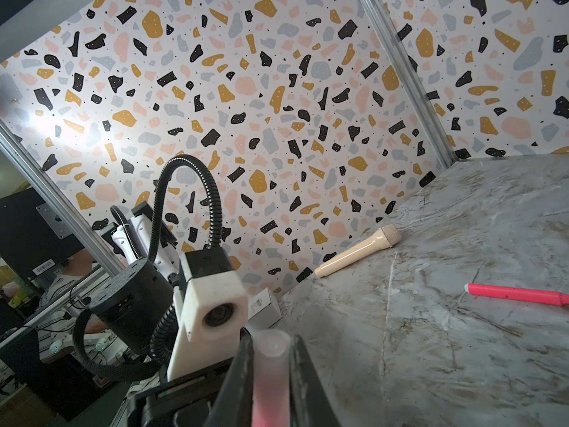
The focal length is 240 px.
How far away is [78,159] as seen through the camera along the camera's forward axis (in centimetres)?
64.0

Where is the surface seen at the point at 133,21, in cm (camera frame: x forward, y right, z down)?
(63.0, -41.5, -49.0)

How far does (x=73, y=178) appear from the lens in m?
0.642

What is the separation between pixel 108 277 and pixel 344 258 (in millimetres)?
780

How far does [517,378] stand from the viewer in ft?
0.905

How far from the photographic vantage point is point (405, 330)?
0.399 meters

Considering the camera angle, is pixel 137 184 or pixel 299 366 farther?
pixel 137 184

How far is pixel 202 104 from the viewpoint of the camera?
68.4 cm

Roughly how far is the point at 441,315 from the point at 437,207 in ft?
1.016

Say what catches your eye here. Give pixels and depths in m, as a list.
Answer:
- translucent pen cap [270,370]: 0.085 m

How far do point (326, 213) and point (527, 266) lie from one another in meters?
0.469

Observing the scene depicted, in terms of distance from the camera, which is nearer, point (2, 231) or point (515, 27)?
point (515, 27)

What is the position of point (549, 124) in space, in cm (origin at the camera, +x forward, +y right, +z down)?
(53.3, 55.6, -17.5)

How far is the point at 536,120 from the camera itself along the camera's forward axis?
54.6cm

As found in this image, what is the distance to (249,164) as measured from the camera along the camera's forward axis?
28.55 inches

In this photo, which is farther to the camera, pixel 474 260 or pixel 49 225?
pixel 49 225

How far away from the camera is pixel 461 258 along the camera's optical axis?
0.449m

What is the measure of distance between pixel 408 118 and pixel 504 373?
2.214ft
